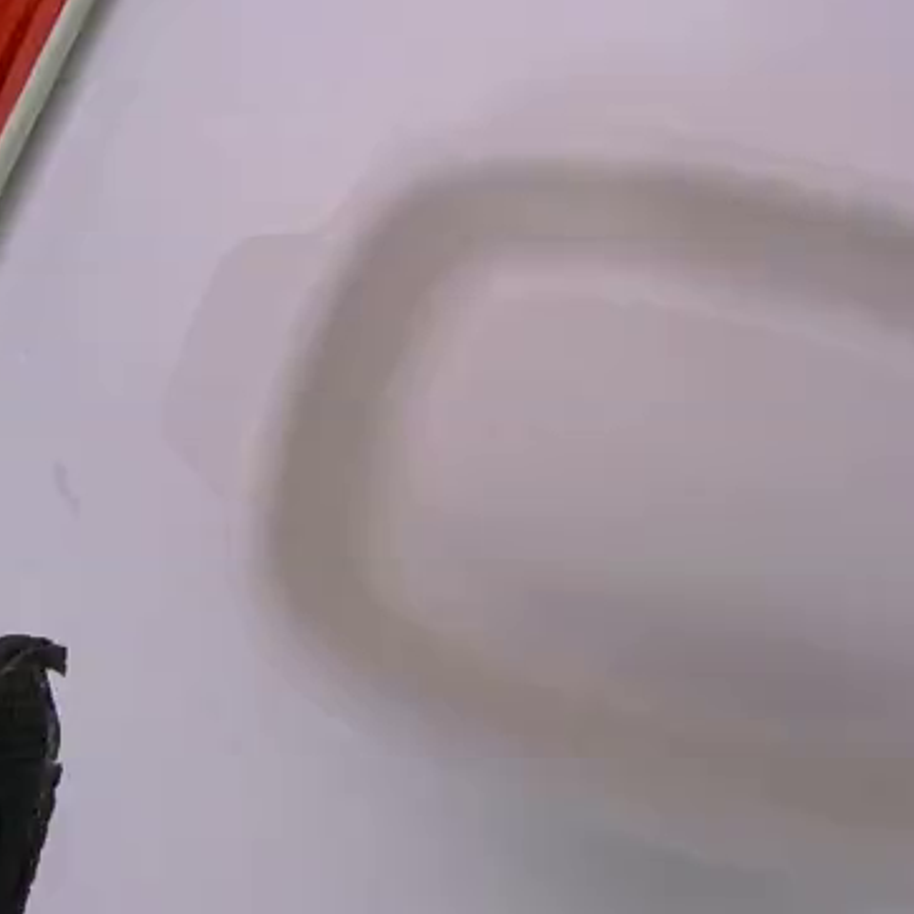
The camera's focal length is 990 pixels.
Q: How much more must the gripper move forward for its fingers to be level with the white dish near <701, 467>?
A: 14 cm.
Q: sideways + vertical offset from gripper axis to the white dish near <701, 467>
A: Right: 4 cm, down: 7 cm.
